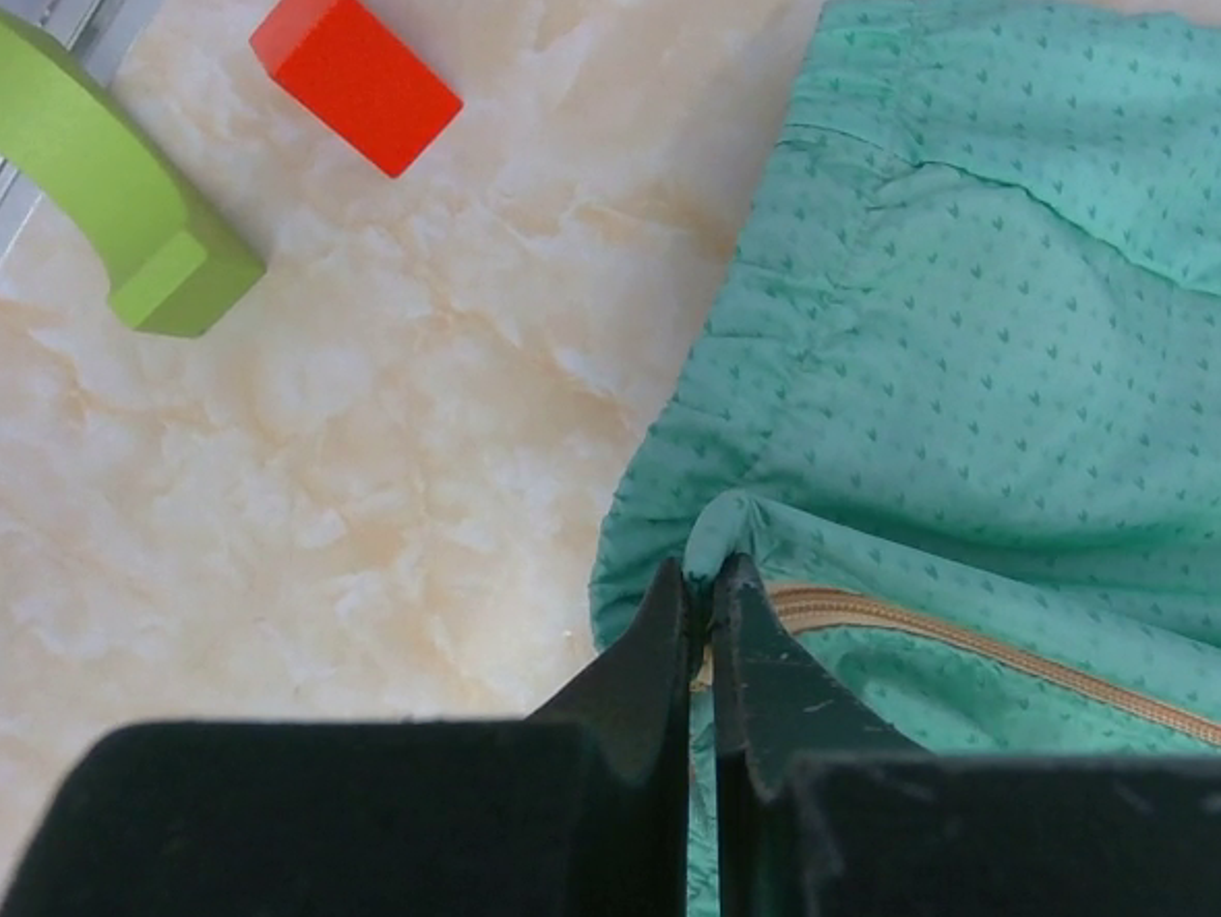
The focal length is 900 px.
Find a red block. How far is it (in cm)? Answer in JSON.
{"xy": [356, 69], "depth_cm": 19.9}
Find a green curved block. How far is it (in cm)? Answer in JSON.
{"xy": [90, 168], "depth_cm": 20.6}
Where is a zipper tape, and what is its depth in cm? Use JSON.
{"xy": [1145, 708], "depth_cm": 18.0}
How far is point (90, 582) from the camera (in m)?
0.226
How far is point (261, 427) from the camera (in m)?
0.223
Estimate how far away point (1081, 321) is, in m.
0.193
